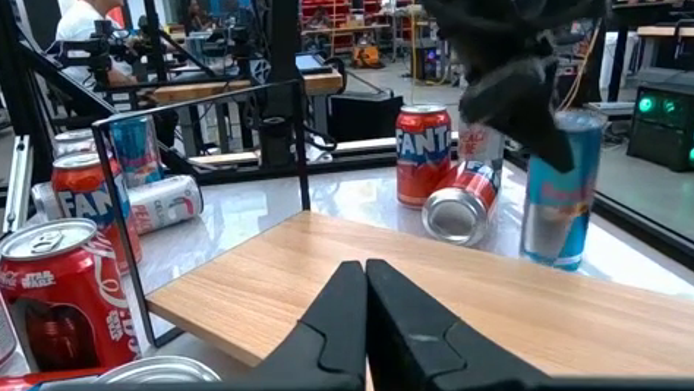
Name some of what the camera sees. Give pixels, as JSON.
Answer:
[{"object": "shelf board", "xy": [466, 312]}]

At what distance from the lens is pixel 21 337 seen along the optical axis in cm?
28.0

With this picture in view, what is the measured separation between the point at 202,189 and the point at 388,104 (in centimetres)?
179.4

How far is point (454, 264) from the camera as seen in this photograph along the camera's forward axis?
37.4cm

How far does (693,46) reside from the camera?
11.223 feet

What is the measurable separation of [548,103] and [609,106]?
3.75 meters

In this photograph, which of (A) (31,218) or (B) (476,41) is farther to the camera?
(A) (31,218)

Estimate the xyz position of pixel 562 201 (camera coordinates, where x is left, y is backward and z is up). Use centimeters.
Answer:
(-17.8, -40.3, -0.5)

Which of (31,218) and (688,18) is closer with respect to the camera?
(31,218)

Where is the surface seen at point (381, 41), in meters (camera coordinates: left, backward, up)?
(-0.276, -3.969, 1.266)

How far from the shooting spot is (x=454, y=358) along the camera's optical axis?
6.3cm

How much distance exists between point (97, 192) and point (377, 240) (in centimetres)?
27.6

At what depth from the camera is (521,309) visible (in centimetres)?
31.6

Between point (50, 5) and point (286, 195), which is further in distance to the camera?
point (50, 5)

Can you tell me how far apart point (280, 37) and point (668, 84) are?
325.9 cm

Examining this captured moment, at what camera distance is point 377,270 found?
0.323 ft

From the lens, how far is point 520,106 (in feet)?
1.19

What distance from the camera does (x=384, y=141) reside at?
0.90m
